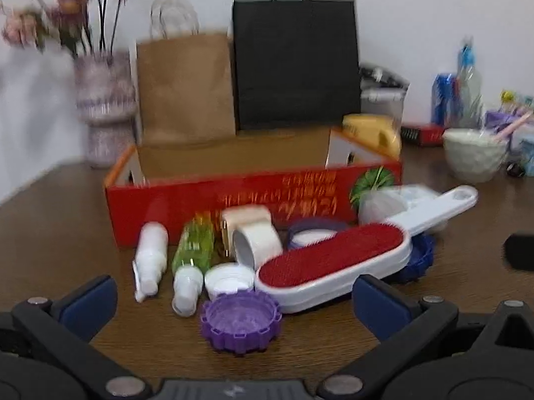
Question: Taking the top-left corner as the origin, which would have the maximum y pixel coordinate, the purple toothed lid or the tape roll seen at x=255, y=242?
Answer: the purple toothed lid

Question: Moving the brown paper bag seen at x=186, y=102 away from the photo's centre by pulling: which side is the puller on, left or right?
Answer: left

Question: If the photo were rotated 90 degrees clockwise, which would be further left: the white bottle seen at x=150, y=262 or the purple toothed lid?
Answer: the purple toothed lid

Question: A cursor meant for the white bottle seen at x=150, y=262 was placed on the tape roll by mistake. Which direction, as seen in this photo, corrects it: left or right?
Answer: left

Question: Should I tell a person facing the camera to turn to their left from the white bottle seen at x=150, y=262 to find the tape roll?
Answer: yes

